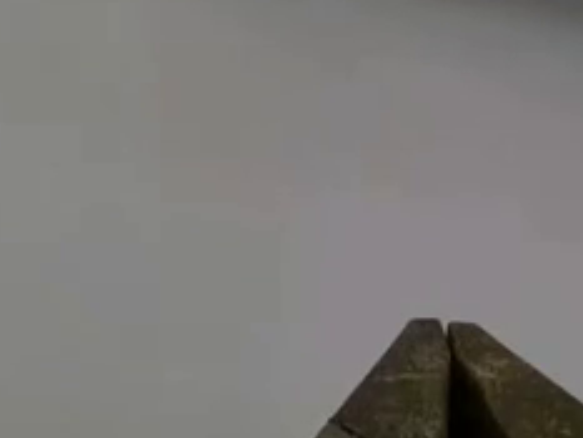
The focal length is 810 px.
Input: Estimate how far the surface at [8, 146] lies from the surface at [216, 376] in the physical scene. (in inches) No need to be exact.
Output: 3 in
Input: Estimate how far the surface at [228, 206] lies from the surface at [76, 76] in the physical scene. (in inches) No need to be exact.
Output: 2 in
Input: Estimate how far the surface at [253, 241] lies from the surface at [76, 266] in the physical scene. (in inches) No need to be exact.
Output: 2 in
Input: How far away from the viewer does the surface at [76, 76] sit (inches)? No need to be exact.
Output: 9 in
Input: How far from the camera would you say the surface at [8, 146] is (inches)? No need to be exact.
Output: 9 in
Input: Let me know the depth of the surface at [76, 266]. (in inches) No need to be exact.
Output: 9 in
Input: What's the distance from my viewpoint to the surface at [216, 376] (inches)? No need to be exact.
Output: 9 in
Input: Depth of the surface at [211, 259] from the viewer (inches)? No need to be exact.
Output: 9 in
